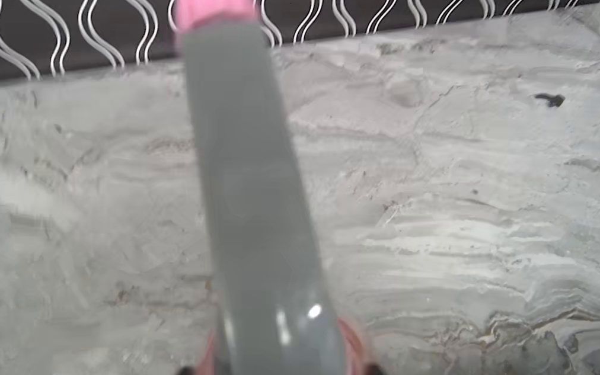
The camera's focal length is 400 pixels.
Operator: Range to the point at (421, 31)?
Robot: About 40.3 centimeters.
Operator: Determine the distance from the point at (134, 364) to the point at (126, 314).
Robot: About 2.7 centimeters.
Operator: Estimate how far from the lens the point at (541, 340) is.
Robot: Around 23.0 centimeters.
Operator: how far behind the point at (159, 274), depth-wise, is the point at (347, 65)?
Robot: By about 12.8 centimeters.
